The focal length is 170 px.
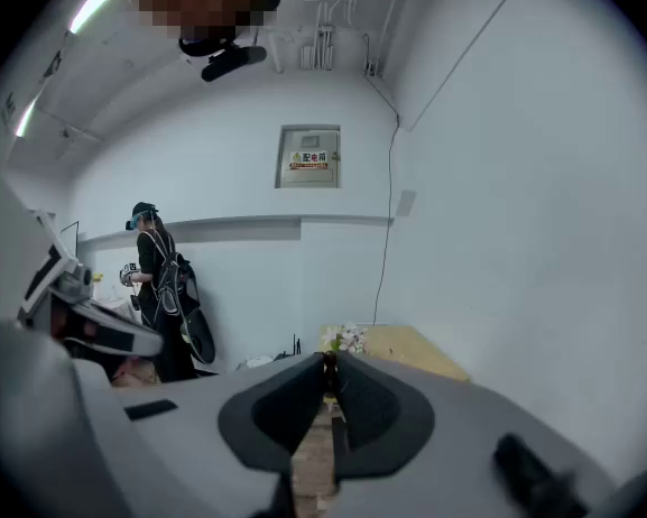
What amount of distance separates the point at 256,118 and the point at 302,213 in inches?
38.37

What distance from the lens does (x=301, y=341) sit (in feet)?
3.94

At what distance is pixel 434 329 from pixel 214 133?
218.1 centimetres

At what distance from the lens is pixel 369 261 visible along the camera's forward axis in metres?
1.21

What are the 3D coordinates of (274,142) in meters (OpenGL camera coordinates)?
(-0.383, 0.899, -1.158)

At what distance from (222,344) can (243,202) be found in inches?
49.10

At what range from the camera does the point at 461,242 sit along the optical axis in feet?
2.12

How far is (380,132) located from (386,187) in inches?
19.67

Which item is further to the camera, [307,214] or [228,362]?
[228,362]

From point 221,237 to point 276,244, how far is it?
0.49m

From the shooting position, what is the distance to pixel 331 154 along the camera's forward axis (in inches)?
47.28

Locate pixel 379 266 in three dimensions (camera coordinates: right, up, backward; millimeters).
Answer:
(413, -52, -1208)

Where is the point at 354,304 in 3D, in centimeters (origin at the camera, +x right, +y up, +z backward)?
(23.2, -33.5, -121.0)

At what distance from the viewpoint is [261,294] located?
1306 mm

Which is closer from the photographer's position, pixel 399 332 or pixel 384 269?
pixel 399 332

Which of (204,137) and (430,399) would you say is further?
(204,137)

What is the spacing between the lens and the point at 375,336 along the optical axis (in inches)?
35.23

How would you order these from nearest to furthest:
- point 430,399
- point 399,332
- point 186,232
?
point 430,399, point 399,332, point 186,232

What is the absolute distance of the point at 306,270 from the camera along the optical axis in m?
1.20

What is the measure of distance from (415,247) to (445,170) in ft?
1.66

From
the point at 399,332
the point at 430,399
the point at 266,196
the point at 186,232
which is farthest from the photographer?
the point at 186,232

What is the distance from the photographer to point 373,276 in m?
1.21

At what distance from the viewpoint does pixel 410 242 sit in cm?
110.6
